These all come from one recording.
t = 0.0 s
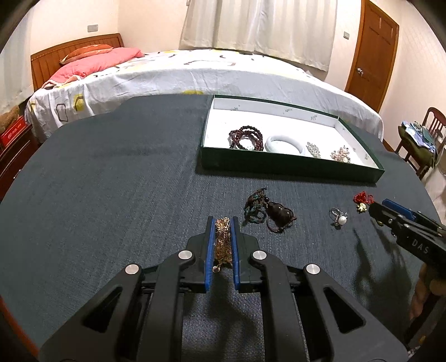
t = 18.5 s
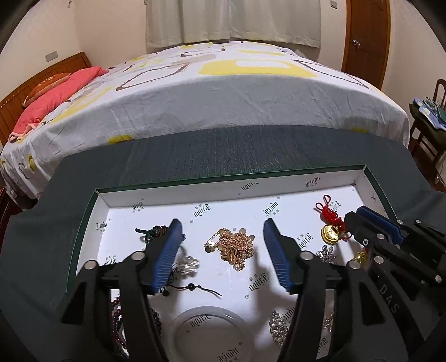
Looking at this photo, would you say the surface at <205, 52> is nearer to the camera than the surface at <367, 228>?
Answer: no
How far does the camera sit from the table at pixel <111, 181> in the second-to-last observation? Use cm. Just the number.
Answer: 19.4
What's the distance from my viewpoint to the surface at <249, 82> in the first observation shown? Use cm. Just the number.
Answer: 49.6
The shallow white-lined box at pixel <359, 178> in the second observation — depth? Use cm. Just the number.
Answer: 16.7
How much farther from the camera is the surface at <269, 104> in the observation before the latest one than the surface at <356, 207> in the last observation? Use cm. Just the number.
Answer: 19.5
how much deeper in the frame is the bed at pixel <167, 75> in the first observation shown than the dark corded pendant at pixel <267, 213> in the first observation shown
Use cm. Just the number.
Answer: 31.6
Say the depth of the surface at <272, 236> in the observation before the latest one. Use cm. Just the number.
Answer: 16.3
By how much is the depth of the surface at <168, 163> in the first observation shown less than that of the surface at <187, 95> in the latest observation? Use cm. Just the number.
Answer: 6.8
